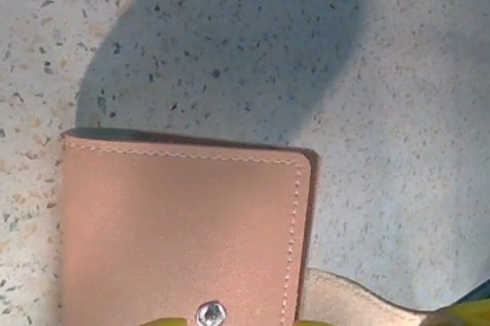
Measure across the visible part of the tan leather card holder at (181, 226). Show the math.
Real size: about 7.2 cm
Edges: (62, 280), (296, 306)
Size in pixels = sqrt((296 - 62)^2 + (306 - 280)^2) = 235 px
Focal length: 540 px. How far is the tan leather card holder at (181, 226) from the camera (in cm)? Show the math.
Distance from the camera = focal length * real size / size in pixels = 540 * 7.2 / 235 = 16.5 cm
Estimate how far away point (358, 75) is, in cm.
28.1
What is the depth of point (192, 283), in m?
0.162
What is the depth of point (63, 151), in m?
0.166
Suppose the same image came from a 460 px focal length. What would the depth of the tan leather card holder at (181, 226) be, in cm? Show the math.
Distance from the camera = focal length * real size / size in pixels = 460 * 7.2 / 235 = 14.1 cm
